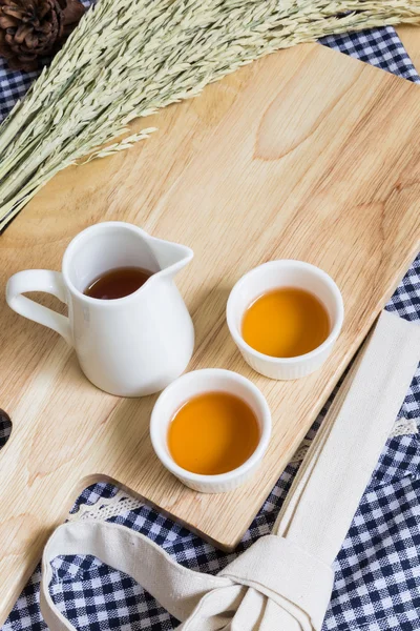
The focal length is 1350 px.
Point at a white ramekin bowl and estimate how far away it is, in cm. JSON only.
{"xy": [194, 389], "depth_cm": 72.7}
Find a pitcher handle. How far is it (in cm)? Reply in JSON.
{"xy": [35, 308], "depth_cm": 72.0}
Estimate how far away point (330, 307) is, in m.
0.738
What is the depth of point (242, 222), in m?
0.793
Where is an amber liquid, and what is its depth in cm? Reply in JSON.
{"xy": [213, 433], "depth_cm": 72.0}
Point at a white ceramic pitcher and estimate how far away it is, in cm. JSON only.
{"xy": [122, 323], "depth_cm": 68.6}
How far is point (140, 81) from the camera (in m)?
0.825
